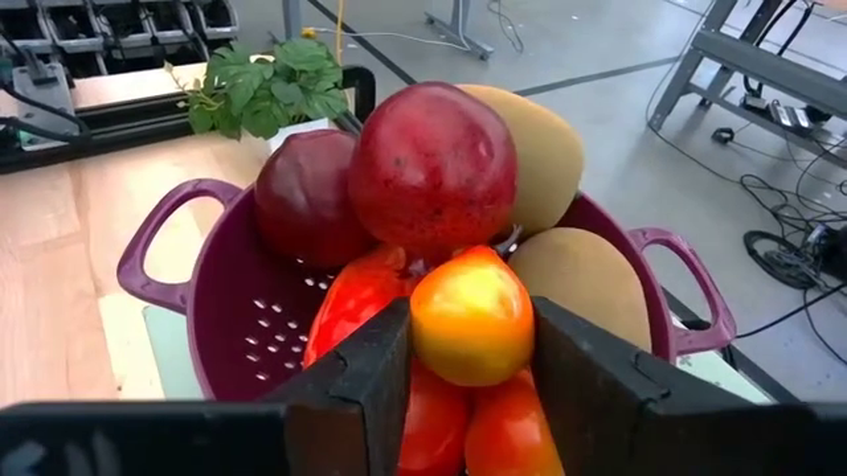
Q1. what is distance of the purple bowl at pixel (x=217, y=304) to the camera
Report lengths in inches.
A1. 5.0 in from the camera.

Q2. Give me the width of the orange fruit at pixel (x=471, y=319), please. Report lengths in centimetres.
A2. That'd be about 2.9 cm.

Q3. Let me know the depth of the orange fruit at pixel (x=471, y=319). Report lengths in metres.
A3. 0.090 m.

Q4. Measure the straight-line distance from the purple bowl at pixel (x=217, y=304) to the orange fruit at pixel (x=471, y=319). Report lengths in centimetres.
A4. 8.1 cm or so.

